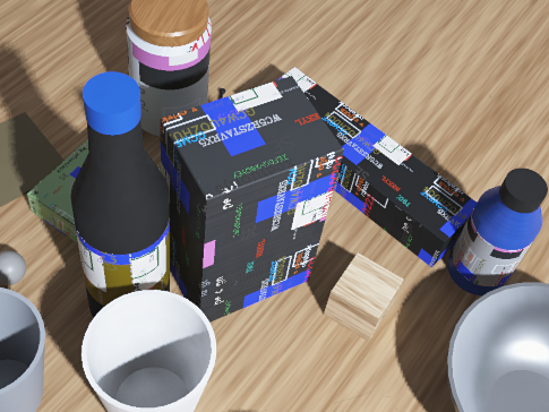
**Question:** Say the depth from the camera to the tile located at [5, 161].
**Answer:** About 69.0 centimeters.

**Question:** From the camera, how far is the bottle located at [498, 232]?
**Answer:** 59.9 centimeters or so.

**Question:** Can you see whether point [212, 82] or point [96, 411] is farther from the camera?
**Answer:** I'd go with point [212, 82].

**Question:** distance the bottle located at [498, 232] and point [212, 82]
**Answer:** Around 30.3 centimeters.

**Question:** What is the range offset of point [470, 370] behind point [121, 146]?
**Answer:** Around 15.3 centimeters, I think.

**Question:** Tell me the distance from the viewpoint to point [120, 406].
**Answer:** Somewhere near 49.2 centimeters.

